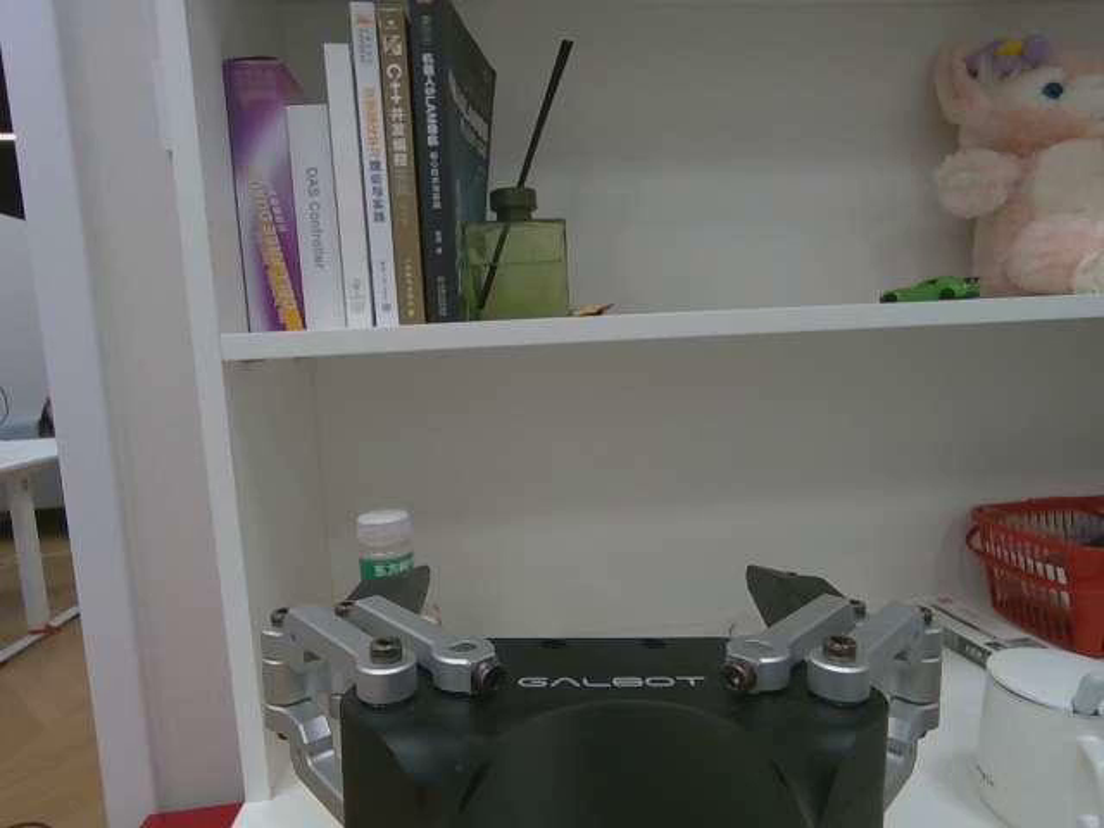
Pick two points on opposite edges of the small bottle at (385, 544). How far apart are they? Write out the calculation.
Real size ~ 3.8 cm
Endpoints: (363, 546), (411, 542)
Apparent size = sqrt((411 - 363)**2 + (546 - 542)**2) = 48 px
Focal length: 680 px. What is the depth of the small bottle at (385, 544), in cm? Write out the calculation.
Depth = focal length * real size / apparent size = 680 * 3.8 / 48 = 53.8 cm
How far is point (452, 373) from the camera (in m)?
0.724
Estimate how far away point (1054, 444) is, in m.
0.798
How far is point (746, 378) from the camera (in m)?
0.753
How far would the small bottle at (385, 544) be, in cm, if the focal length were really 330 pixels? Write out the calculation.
Depth = focal length * real size / apparent size = 330 * 3.8 / 48 = 26.1 cm
